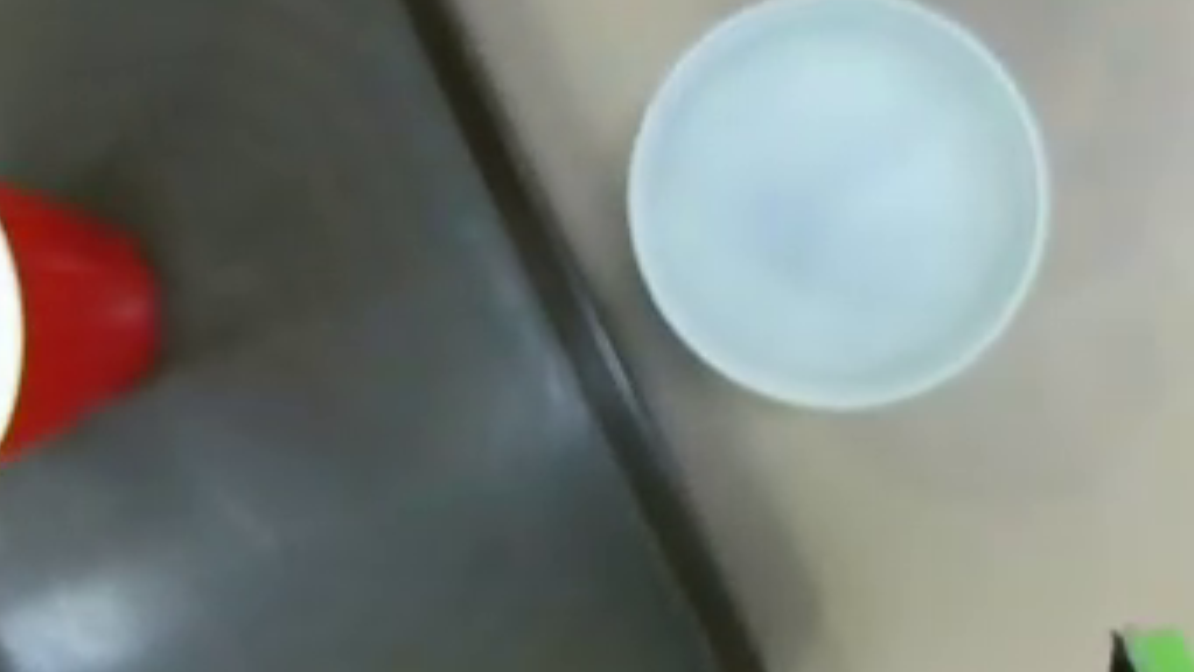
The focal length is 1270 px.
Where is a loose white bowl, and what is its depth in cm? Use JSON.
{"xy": [838, 194], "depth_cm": 38.4}
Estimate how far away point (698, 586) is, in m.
0.37
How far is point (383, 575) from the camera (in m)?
0.39
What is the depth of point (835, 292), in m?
0.38
